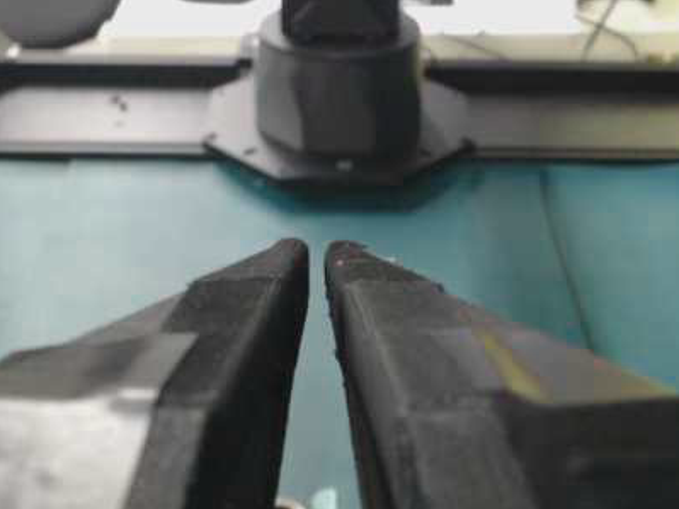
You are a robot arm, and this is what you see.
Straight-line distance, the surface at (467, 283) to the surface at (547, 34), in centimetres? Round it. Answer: 45 cm
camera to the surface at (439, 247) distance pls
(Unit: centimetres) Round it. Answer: 72 cm
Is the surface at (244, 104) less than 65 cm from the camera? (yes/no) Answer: No
